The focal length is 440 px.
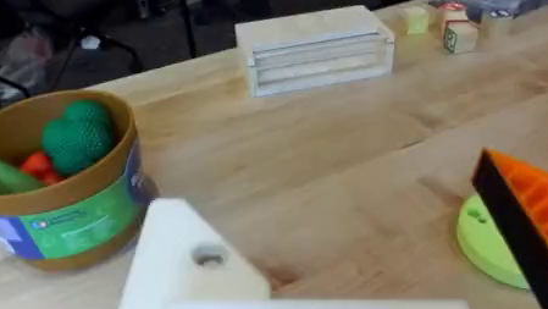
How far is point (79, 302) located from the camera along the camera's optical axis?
34.0cm

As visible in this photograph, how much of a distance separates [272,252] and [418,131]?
0.217m

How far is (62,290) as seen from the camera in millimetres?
349

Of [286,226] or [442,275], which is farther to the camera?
[286,226]

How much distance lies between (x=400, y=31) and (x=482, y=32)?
0.372 ft

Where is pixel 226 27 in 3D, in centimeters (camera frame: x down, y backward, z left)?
(-82.9, -288.1, 31.1)

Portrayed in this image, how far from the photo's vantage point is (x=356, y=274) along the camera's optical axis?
0.344 metres

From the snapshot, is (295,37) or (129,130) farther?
(295,37)

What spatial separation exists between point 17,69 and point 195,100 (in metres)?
2.394

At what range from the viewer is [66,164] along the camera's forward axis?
35.4 cm

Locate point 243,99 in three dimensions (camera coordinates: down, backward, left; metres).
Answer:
(-0.068, -0.551, 0.038)

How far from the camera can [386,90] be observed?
1.779 ft

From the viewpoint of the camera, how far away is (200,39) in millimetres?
2757

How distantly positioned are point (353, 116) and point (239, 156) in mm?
141

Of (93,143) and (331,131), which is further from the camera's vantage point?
(331,131)

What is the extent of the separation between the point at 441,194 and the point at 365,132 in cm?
11.1

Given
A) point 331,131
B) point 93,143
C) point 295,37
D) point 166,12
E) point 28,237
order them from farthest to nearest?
point 166,12 > point 295,37 > point 331,131 > point 93,143 > point 28,237

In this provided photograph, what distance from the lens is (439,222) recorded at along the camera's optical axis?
1.236 feet

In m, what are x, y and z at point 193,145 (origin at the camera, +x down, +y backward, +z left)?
(-0.009, -0.484, 0.088)

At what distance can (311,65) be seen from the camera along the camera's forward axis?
570 mm

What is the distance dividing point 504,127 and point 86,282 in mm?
430

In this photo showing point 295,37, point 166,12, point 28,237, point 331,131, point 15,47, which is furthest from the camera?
point 166,12

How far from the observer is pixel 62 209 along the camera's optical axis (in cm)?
30.9
